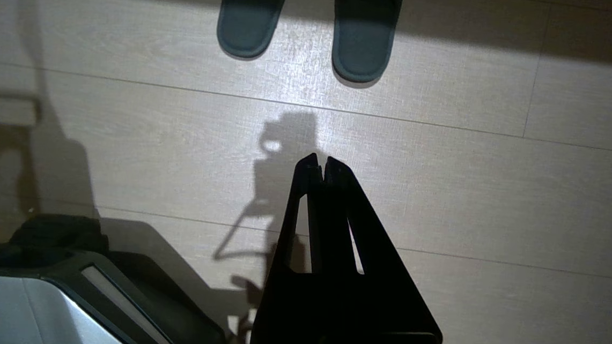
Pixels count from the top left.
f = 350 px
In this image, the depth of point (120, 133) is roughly 51.4 cm.
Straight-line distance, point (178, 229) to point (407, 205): 35.4 cm.
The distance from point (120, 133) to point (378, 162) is 39.1 cm.
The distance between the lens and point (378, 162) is 52.5 cm.
